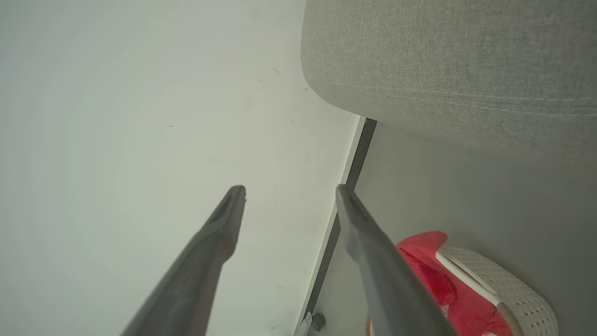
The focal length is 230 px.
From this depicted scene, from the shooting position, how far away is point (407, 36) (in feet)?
0.558

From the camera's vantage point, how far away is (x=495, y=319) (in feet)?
1.093

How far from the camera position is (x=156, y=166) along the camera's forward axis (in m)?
0.605

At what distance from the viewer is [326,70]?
32.5 centimetres

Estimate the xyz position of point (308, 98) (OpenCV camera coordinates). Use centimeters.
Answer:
(2.6, -23.9, 61.9)

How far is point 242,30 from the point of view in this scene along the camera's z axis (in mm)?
514

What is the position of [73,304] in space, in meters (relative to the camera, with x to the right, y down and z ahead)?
(-0.790, 0.421, 0.736)

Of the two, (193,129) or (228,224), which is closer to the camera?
(228,224)

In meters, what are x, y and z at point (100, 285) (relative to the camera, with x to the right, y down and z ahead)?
(-0.671, 0.340, 0.728)

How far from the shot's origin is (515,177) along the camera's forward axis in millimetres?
364

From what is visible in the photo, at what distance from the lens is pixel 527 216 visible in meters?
0.344

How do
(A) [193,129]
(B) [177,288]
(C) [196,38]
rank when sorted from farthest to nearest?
(A) [193,129] > (C) [196,38] > (B) [177,288]

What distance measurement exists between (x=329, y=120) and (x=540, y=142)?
562 mm

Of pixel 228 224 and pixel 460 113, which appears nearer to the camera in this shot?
pixel 228 224

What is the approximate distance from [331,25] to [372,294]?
0.317m

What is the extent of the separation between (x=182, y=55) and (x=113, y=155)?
1.026 ft

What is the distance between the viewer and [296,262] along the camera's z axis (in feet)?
2.904

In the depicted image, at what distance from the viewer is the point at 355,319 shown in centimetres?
75.6

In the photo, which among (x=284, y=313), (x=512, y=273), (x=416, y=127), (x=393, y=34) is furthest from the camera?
(x=284, y=313)

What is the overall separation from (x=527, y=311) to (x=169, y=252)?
33.97 inches

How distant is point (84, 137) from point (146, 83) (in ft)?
0.686

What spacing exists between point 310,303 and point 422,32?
3.444ft

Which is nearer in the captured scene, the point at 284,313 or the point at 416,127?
the point at 416,127
